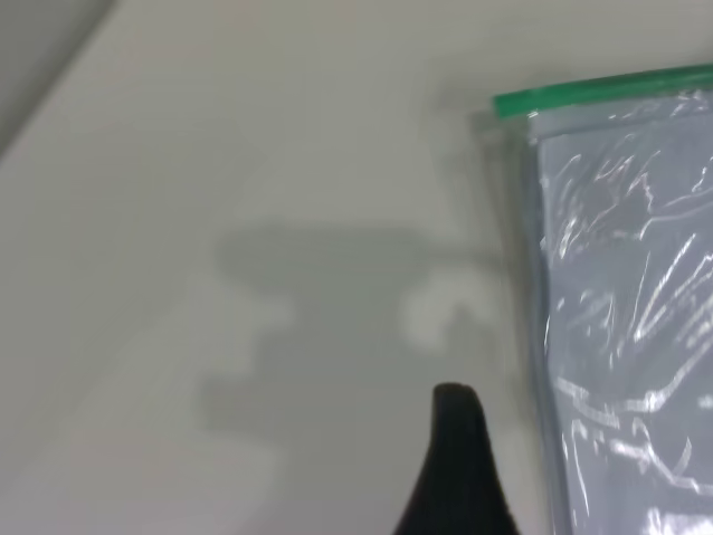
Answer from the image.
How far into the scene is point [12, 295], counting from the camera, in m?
0.298
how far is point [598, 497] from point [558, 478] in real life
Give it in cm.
2.0
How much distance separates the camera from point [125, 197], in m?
0.301
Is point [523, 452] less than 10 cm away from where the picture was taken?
no
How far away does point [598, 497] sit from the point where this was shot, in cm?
30.2
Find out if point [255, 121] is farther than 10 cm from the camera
yes
